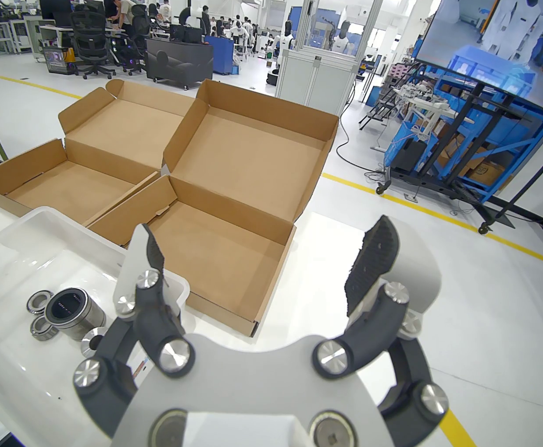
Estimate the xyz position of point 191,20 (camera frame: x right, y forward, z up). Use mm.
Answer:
(-1114, 2563, 2814)

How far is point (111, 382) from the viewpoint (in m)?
0.062

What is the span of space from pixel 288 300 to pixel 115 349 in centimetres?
33.8

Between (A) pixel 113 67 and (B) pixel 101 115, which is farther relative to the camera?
(A) pixel 113 67

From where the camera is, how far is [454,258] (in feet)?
4.746

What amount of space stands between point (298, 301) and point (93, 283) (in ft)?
1.164

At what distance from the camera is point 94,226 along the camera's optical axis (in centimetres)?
33.9

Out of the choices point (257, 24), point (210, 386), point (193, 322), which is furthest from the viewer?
point (257, 24)

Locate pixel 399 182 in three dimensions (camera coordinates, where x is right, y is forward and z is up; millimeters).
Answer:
(1286, 2072, 409)

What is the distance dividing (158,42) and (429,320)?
13.105 feet

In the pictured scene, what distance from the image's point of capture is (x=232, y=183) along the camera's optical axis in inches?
17.65

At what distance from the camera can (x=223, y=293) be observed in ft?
1.217

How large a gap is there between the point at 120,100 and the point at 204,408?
813 millimetres

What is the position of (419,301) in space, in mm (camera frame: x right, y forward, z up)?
(58, 81, -31)

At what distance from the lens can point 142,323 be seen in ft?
0.230

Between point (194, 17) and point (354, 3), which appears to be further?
point (194, 17)

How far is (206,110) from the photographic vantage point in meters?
0.479

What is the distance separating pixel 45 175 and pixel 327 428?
0.740m

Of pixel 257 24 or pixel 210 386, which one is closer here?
pixel 210 386

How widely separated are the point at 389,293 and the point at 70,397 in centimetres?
39.2

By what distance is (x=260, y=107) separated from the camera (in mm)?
447

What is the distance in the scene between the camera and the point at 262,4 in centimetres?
423.0

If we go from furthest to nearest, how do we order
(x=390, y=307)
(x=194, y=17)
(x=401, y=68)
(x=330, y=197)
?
(x=401, y=68) > (x=194, y=17) > (x=330, y=197) > (x=390, y=307)
